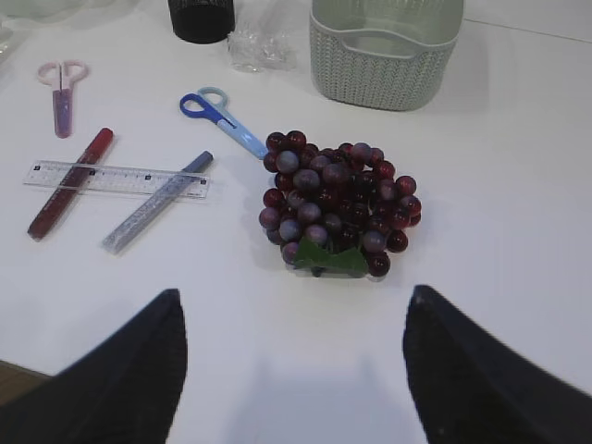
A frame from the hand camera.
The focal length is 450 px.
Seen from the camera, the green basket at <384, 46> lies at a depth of 17.9 inches.
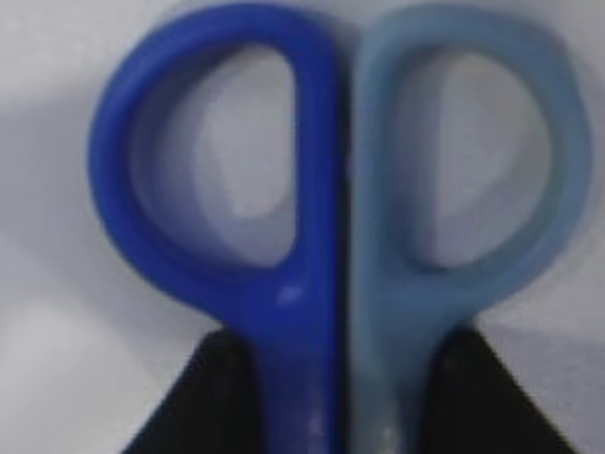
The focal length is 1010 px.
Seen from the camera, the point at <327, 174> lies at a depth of 4.2 inches.
